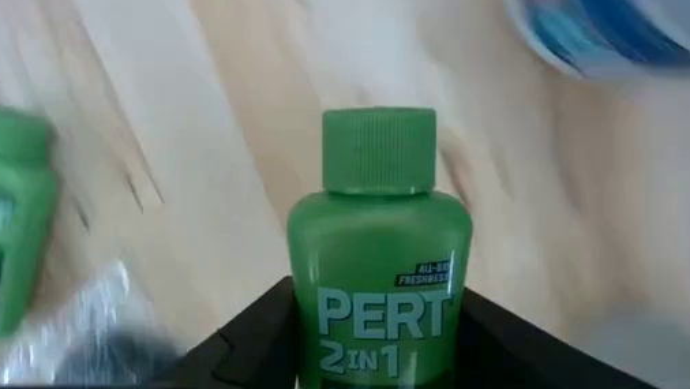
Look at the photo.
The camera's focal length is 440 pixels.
I want to know the distance between the gripper fingertips and the small green bottle located at (x=379, y=336). Use cm. Use a full sentence.
The small green bottle located at (x=379, y=336) is located 3.1 centimeters from the end effector's fingertips.

